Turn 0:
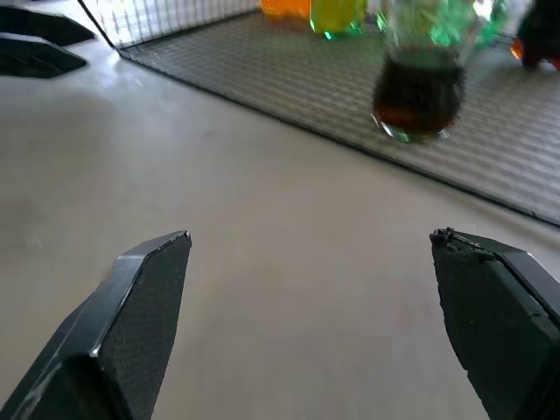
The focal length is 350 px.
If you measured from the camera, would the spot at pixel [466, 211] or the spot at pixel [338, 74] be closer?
The spot at pixel [466, 211] is the nearer one.
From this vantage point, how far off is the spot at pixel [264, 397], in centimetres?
About 10.3 cm.
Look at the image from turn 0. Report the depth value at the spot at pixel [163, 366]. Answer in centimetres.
The camera is 7.7 cm from the spot at pixel [163, 366].
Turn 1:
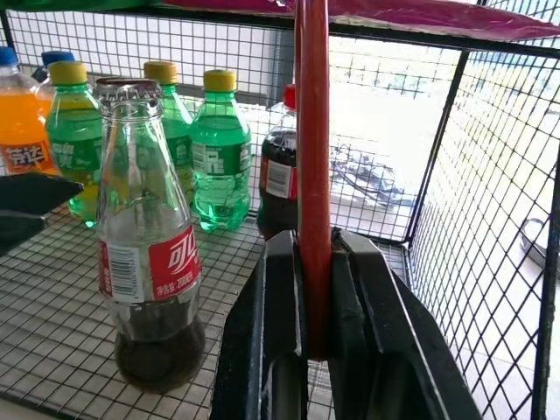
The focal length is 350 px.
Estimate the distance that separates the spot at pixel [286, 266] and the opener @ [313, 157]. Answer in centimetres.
Approximately 2.3 cm.
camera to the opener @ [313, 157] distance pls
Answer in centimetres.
The camera is 7.0 cm from the opener @ [313, 157].
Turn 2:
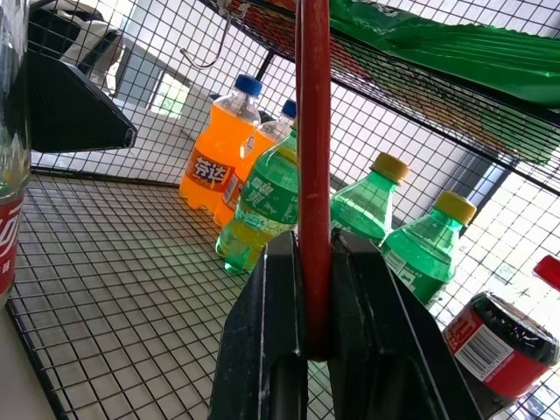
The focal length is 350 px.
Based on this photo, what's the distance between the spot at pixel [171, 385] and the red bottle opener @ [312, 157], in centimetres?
Roughly 16.8 cm.
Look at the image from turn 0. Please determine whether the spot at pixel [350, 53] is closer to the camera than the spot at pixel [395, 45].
no
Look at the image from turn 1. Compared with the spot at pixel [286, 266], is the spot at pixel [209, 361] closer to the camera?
no
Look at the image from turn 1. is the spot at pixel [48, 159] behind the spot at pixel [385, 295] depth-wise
yes
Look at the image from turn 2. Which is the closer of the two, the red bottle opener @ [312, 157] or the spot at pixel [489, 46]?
The red bottle opener @ [312, 157] is nearer the lens.
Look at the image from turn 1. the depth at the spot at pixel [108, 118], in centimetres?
It's about 16.3 cm away.
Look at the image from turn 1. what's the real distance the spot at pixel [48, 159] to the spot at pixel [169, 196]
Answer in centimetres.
I'd say 28.8 cm.
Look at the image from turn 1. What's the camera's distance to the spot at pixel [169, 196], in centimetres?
I'd estimate 17.9 cm.
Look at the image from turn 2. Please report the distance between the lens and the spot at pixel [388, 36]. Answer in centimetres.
Its depth is about 13.5 cm.
